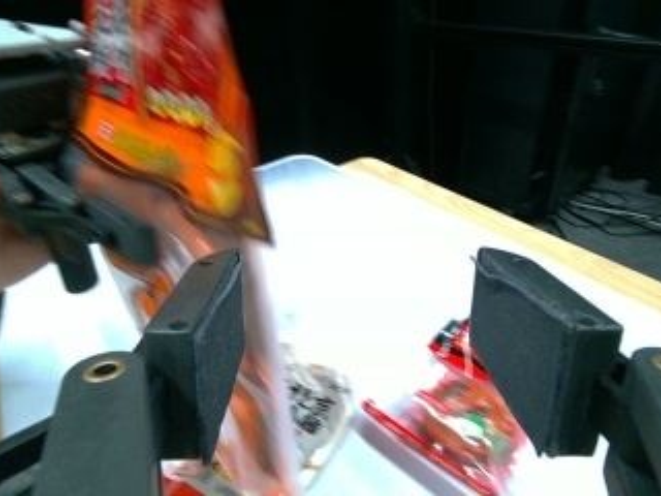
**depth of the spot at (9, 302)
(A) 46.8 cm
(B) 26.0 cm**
(A)

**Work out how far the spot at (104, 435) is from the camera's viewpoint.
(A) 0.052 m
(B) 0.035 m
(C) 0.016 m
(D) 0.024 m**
(A)

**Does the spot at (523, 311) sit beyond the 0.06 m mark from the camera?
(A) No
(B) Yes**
(B)

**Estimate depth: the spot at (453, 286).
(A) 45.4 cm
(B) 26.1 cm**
(A)

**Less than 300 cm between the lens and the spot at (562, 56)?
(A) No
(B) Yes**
(B)

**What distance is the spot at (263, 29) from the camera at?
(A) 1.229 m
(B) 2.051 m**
(A)

